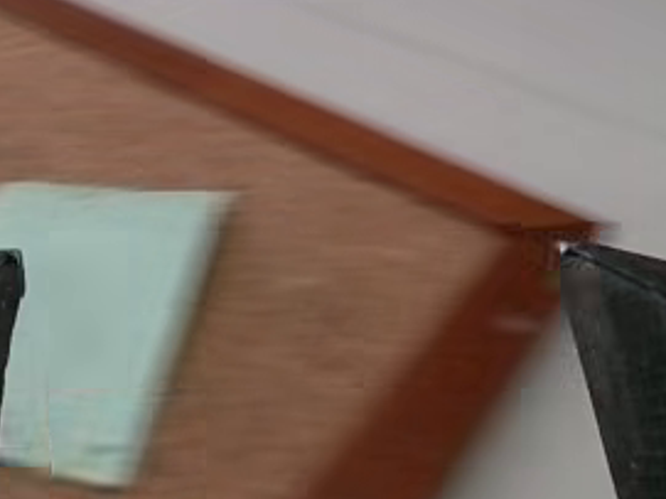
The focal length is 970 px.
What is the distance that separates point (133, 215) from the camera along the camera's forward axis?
0.691 ft

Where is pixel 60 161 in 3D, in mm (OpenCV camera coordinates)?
(-65, -21, 225)

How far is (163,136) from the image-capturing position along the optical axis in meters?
0.24

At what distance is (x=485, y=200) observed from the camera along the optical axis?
24.2 cm

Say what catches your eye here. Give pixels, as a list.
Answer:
- note (92, 325)

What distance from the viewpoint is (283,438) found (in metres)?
0.17

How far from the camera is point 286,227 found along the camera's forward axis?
0.22 meters

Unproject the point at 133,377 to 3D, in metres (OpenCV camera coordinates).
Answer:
(-0.036, 0.023, 0.174)

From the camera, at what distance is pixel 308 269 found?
210 millimetres

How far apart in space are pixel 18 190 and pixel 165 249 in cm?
4.1

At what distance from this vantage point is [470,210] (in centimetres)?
23.6

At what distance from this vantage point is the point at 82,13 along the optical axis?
11.04 inches
